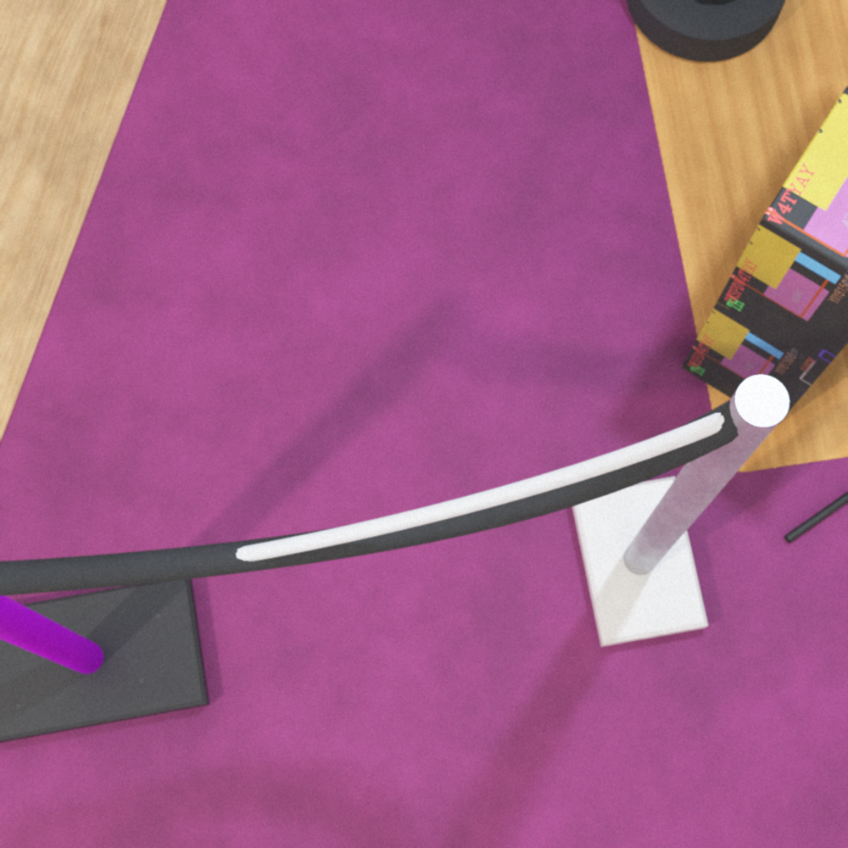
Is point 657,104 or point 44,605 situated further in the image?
point 657,104

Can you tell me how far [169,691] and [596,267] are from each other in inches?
13.22

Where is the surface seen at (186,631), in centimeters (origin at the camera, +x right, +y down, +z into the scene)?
(-12.7, 11.0, 83.4)

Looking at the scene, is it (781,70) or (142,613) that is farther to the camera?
(781,70)

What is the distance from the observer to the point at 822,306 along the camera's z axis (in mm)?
703

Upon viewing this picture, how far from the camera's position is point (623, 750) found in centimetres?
83.1

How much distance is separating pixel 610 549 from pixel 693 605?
0.173 ft

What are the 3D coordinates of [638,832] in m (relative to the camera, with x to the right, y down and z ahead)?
(0.112, 0.214, 0.821)

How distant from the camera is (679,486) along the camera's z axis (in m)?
0.649

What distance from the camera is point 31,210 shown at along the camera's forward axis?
1.790 metres

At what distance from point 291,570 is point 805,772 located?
0.294 metres

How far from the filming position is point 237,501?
0.866 meters

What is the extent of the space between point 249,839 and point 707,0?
530 millimetres

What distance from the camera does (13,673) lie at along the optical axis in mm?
829

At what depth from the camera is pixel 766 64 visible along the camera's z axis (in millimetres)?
928

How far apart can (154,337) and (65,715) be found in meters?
0.215

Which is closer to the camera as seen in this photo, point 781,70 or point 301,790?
point 301,790

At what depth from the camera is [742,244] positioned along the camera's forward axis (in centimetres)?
90.0

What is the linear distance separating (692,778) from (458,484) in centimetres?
20.0

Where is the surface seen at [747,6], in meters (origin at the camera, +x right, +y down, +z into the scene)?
(0.186, -0.240, 0.899)

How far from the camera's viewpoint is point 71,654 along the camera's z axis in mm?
765
